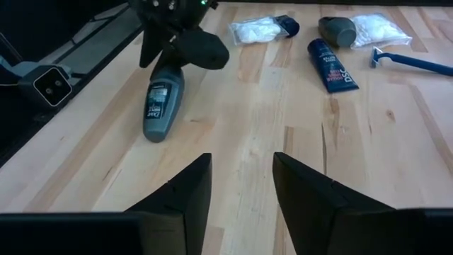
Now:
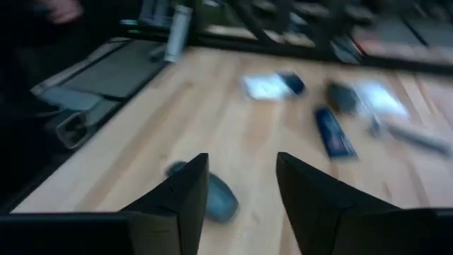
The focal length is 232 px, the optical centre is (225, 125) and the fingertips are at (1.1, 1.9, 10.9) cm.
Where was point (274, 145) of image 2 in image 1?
[268, 84]
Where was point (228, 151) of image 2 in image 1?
[218, 94]
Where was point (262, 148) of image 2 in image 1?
[255, 87]
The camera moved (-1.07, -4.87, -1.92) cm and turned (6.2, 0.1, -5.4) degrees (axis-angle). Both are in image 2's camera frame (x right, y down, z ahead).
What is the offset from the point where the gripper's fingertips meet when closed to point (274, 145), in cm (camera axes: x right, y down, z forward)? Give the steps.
In image 1: (268, 84)
Lens distortion: small
With the camera's turn undone = (268, 84) rotated by (-6.2, -0.1, 5.4) degrees = (270, 114)
Parallax in y = 114 - 145 = -31 px
Pixels from centre = 114 - 125 = -11 px
Depth = (focal length * move down - pixels from centre * move ahead) / parallax = (232 * (-4.87) - (-11) * (-1.92)) / (-31) = (-1129.84 - 21.12) / (-31) = -1150.96 / (-31) = 37.1 cm
Right of the camera ≈ 8.0 cm
Down from the camera ≈ 3.2 cm
From the fingertips = (right, down, depth) - fingertips = (8.0, 3.2, 37.1) - (1.1, 1.9, 10.9) = (6.9, 1.3, 26.2) cm
Would closing now pinch that exact spot? no
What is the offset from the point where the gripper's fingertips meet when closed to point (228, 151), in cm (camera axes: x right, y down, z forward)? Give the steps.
In image 1: (218, 94)
Lens distortion: small
With the camera's turn undone = (218, 94) rotated by (-6.2, -0.1, 5.4) degrees = (219, 119)
Parallax in y = 119 - 151 = -32 px
Pixels from centre = 119 - 125 = -6 px
Depth = (focal length * move down - pixels from centre * move ahead) / parallax = (232 * (-4.87) - (-6) * (-1.92)) / (-32) = (-1129.84 - 11.52) / (-32) = -1141.36 / (-32) = 35.7 cm
Right of the camera = (x - centre x) * depth / focal length = (228 - 225) * 35.7 / 232 = 0.5 cm
Down from the camera = (y - centre y) * depth / focal length = (151 - 125) * 35.7 / 232 = 4.0 cm
From the fingertips = (right, down, depth) - fingertips = (0.5, 4.0, 35.7) - (1.1, 1.9, 10.9) = (-0.6, 2.1, 24.8) cm
Would closing now pinch that exact spot? no
